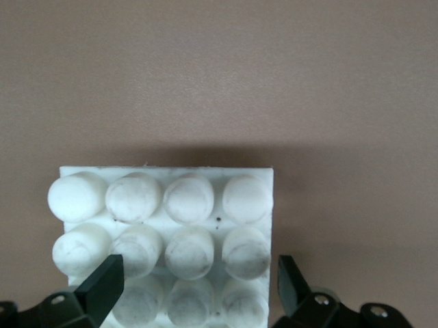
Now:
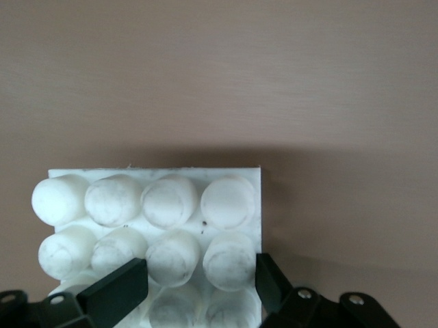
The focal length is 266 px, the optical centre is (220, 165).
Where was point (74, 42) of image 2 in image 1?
out of view
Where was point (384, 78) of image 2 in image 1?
out of view
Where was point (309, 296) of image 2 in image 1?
on the gripper
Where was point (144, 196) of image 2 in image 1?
moved
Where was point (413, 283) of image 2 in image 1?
[20, 293]
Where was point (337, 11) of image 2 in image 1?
out of view
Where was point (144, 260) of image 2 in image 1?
moved
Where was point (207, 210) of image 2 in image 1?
moved
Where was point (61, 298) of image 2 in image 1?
on the gripper
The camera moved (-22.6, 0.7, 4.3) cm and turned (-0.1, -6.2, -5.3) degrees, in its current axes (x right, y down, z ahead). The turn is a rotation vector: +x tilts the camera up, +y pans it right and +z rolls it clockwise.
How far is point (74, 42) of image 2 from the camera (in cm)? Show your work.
Match in image 1: out of view, so can't triangulate
Estimated depth ≈ 15.5 cm
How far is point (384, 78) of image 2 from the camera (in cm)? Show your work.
Match in image 1: out of view, so can't triangulate
Estimated depth ≈ 13.5 cm
